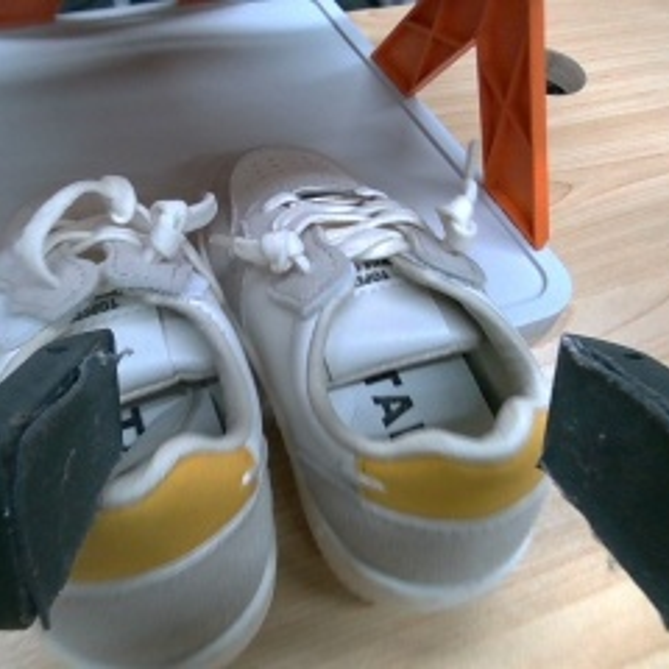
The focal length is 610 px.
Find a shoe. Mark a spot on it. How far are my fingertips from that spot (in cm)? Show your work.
Where the fingertips would meet: pixel (327, 375), depth ≈ 11.4 cm
Shoe: pixel (405, 388), depth ≈ 14.8 cm
Ahead = object depth - fingertip depth = 14.8 - 11.4 = 3.4 cm
Right of the fingertips ≈ 2.2 cm
Down from the fingertips ≈ 0.6 cm
Distance = sqrt(ahead^2 + right^2 + down^2) = sqrt(3.4^2 + 2.2^2 + 0.6^2) = 4.1 cm
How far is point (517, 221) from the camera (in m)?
0.245
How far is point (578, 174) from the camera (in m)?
0.287
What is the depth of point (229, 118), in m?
0.284
